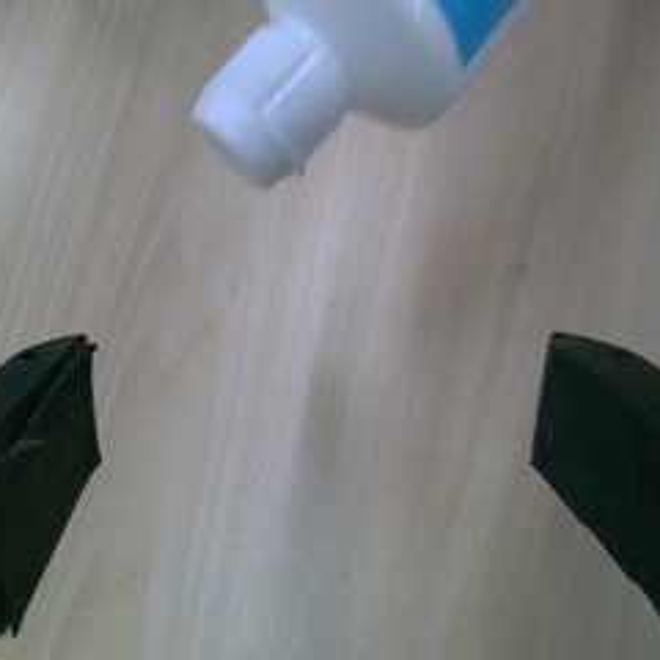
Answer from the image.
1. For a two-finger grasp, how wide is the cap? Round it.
2 cm
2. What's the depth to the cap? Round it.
8 cm
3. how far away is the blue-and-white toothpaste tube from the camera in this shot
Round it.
8 cm
